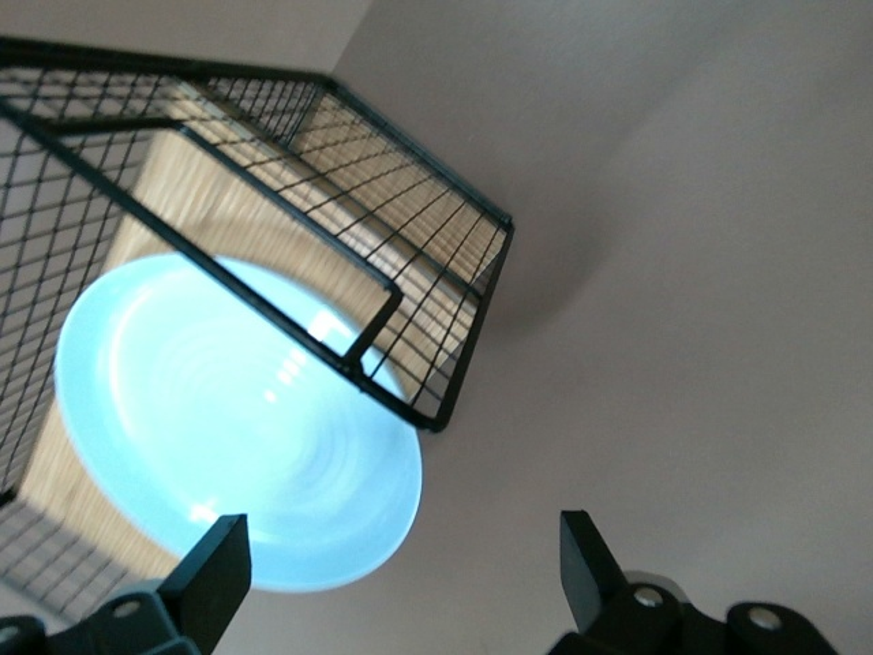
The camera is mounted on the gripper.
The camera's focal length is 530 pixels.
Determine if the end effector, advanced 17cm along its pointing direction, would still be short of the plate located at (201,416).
no
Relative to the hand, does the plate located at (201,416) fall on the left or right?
left
